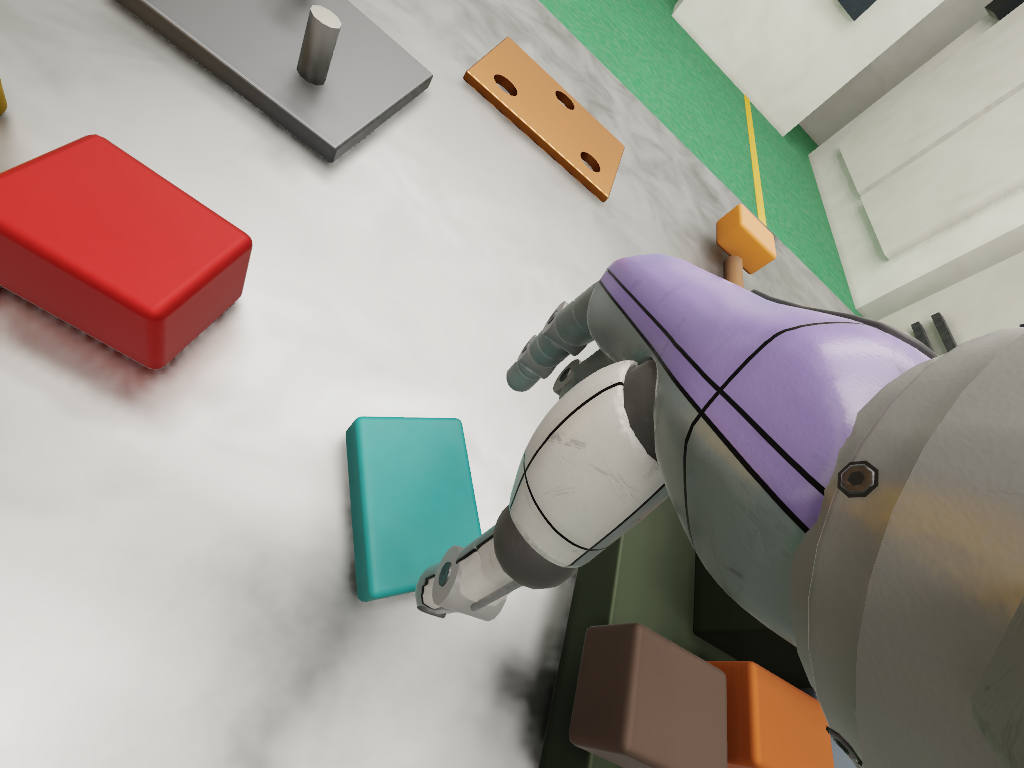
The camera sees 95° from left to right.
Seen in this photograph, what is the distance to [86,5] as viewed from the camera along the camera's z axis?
0.224 meters

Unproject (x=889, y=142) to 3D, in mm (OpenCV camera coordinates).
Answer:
(3994, -2555, 4939)

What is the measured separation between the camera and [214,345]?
0.188m

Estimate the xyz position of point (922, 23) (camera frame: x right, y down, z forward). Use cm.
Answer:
(524.4, -460.5, 596.3)

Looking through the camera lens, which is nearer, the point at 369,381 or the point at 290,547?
the point at 290,547

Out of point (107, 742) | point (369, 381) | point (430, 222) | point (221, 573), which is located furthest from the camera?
point (430, 222)

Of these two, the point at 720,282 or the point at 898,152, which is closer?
the point at 720,282

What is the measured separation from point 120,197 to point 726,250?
1.725ft

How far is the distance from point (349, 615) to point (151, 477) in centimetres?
8.4

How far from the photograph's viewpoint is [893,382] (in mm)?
56

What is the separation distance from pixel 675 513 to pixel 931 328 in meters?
4.135

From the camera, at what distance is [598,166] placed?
44.7 centimetres

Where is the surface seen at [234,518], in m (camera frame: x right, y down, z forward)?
(-0.099, 0.048, 0.166)

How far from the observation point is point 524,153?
393 mm

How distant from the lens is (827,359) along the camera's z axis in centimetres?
6.1

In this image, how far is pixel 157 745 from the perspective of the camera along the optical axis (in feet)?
0.435

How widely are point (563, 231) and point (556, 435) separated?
31.0 centimetres

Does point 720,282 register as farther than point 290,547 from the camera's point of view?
No

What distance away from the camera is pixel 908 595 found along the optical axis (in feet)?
0.125

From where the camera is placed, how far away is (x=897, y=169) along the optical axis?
183.10 inches

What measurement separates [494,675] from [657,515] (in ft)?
0.363

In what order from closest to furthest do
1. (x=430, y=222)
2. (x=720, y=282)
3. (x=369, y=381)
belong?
1. (x=720, y=282)
2. (x=369, y=381)
3. (x=430, y=222)

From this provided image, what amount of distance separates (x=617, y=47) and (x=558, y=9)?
0.625m
